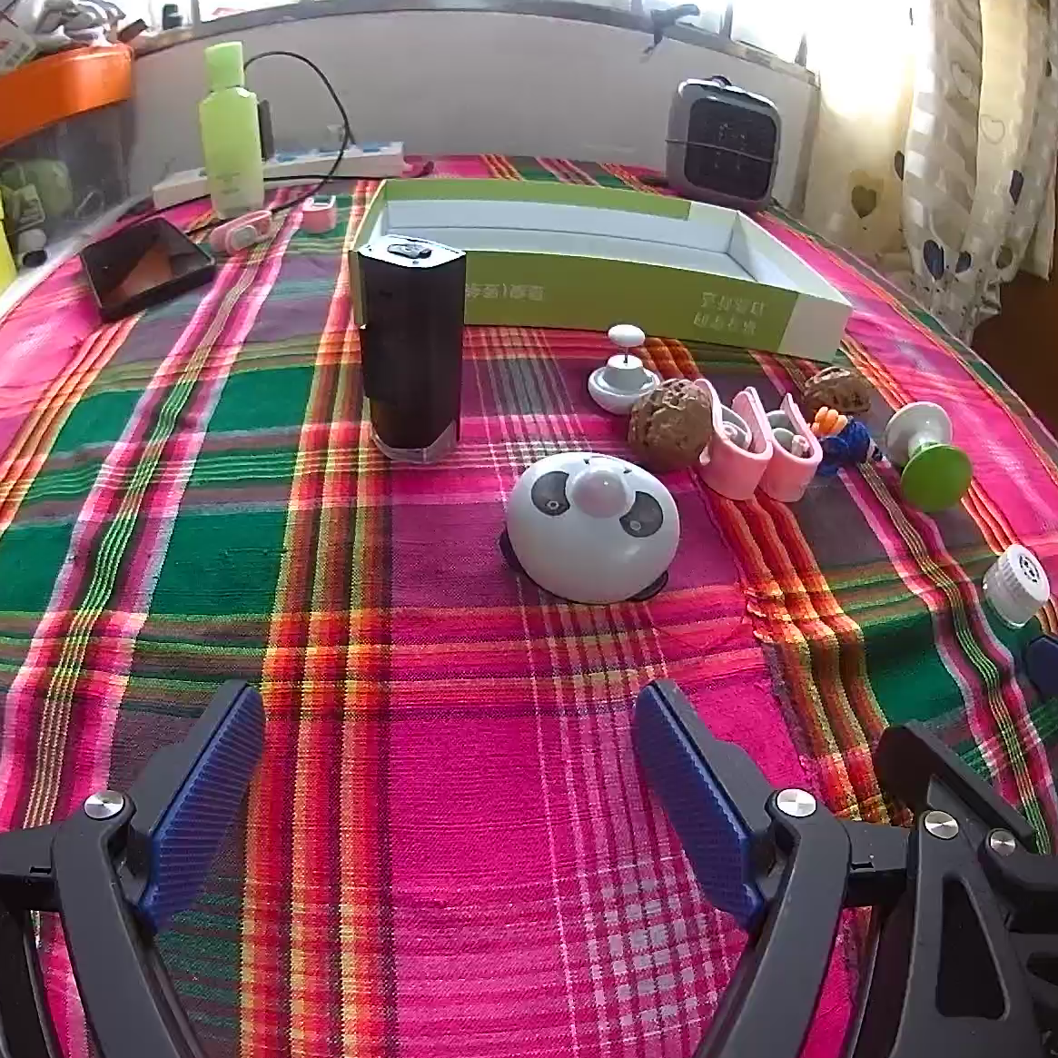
In the real world, how wide is the grey panda-faced round toy at (588, 532)?
approximately 44 millimetres
Which object has the greater depth, the grey panda-faced round toy at (588, 532) or the green bottle at (231, 110)?
the green bottle
